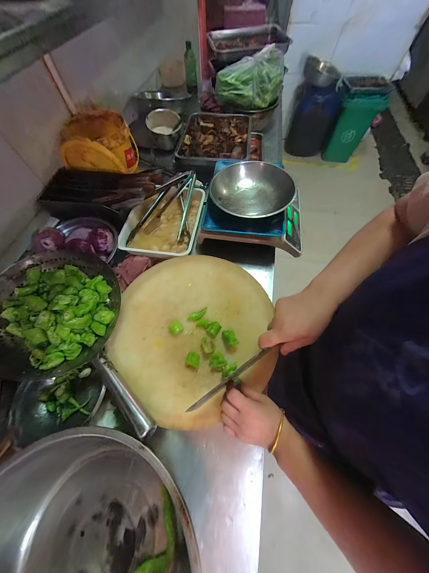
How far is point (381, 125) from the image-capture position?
182.7 centimetres

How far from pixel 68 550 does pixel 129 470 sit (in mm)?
140

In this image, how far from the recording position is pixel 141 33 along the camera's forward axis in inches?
35.14

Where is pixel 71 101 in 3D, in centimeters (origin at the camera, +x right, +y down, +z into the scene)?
(-48.8, -63.2, 66.8)

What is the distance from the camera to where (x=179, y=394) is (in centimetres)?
41.3

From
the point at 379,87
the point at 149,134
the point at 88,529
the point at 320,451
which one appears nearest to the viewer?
the point at 320,451

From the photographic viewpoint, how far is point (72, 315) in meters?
0.427

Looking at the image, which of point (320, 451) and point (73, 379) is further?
point (73, 379)

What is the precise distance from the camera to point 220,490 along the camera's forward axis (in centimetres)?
38.6

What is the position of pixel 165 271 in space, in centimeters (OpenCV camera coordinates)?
(-13.8, -4.1, 54.5)

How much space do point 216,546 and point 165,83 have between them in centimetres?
192.9

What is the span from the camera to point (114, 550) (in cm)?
35.1

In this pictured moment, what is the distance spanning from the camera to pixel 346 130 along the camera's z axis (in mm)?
1703

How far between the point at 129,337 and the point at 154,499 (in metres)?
0.320

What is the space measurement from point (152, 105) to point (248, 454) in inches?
59.40

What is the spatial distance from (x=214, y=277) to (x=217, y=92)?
0.939 m

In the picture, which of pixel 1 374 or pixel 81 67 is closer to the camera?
pixel 1 374

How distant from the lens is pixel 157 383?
1.397 ft

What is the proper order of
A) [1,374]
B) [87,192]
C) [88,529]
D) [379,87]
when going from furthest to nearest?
[379,87] > [87,192] > [1,374] > [88,529]

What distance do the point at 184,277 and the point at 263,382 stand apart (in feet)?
1.062

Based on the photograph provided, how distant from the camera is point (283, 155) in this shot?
206.1 cm

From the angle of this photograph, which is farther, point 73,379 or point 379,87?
point 379,87

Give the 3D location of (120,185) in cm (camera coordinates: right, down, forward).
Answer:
(-31.4, -33.7, 65.1)
